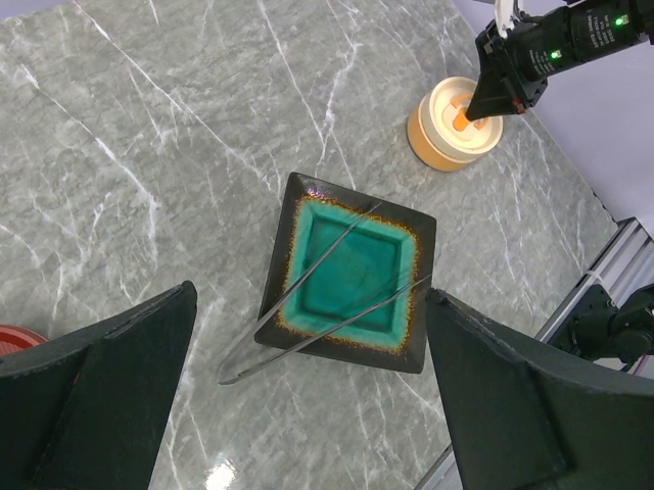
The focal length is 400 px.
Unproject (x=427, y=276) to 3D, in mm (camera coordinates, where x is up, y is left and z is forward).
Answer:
(-37, -131, 514)

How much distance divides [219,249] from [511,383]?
40.8 centimetres

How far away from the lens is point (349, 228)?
0.506 meters

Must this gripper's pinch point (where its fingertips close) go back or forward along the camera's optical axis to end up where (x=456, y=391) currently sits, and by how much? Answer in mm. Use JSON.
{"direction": "back", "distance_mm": 35}

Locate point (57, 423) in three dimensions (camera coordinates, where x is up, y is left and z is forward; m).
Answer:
(-0.033, 0.050, 0.074)

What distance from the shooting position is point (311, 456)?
1.415 feet

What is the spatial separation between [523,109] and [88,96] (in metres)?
0.498

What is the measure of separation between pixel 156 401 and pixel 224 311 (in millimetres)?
329

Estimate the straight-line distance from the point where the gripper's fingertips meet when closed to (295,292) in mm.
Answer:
310

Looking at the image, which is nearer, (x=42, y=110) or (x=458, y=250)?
(x=42, y=110)

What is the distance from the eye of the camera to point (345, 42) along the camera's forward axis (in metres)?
0.603

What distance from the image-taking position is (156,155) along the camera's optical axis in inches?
18.01

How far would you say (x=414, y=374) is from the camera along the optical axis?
0.499 meters

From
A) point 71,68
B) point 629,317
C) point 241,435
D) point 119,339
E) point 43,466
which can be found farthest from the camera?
point 629,317

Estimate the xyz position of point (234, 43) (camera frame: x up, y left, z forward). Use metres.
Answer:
(0.274, 0.122, 0.533)

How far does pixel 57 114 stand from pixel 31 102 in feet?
0.090

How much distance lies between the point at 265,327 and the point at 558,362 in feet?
1.224

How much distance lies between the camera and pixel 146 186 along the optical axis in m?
0.445

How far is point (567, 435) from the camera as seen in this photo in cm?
6.1

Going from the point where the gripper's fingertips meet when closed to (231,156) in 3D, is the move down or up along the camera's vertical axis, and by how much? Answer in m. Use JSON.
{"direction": "up", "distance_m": 0.129}

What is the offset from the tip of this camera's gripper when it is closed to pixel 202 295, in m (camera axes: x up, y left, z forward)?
(-0.035, 0.128, 0.286)

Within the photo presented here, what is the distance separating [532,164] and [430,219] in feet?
0.914

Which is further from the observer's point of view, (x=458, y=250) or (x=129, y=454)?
(x=458, y=250)

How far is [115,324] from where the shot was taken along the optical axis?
10.2 cm

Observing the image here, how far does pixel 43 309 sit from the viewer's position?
0.381m

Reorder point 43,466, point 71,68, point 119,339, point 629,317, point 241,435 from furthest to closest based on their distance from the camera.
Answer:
point 629,317 → point 71,68 → point 241,435 → point 119,339 → point 43,466
